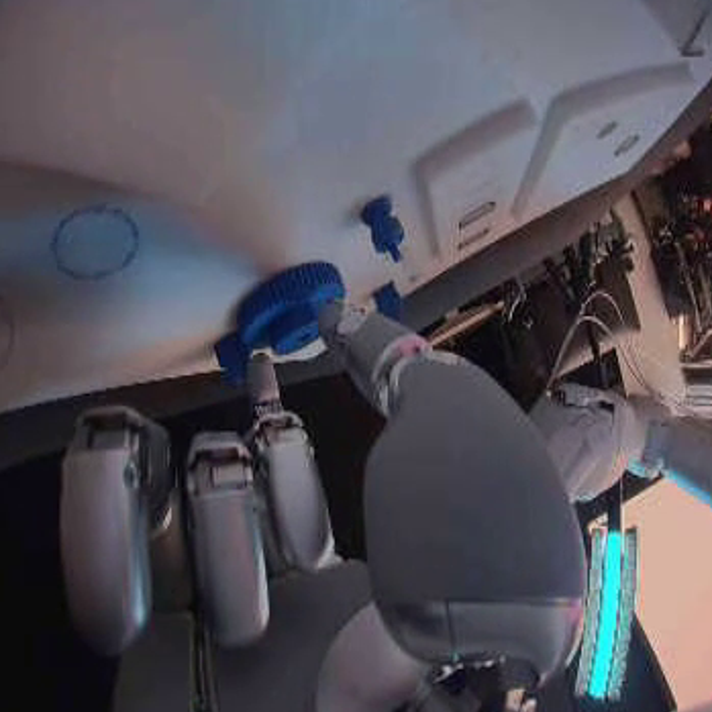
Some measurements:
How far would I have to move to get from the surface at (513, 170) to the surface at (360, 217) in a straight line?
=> 8.1 cm
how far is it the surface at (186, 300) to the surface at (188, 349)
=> 4.3 cm
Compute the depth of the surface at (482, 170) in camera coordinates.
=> 10.7 cm
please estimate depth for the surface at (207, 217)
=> 7.3 cm
